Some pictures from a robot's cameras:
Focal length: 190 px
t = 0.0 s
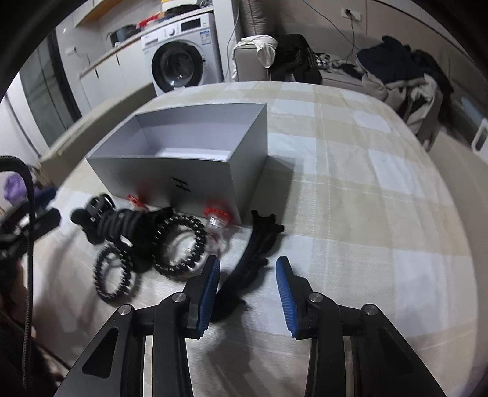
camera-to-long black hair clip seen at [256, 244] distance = 14 cm
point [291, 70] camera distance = 82 cm
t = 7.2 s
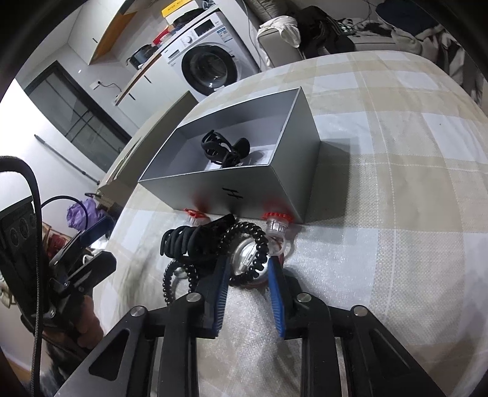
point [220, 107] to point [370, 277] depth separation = 29 cm
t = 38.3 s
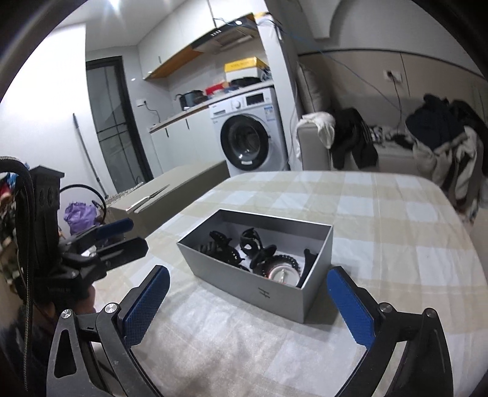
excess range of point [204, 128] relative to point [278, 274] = 146 cm
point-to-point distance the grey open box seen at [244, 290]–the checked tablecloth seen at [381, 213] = 28 cm
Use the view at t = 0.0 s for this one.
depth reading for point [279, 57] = 81 cm
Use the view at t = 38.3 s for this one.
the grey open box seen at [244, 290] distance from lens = 20 cm
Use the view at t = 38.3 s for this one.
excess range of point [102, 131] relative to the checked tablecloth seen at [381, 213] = 128 cm
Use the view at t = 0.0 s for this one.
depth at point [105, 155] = 17 cm
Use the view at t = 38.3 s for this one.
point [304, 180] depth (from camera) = 50 cm
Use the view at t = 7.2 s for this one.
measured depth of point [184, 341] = 5 cm
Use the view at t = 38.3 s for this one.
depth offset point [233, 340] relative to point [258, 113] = -111 cm
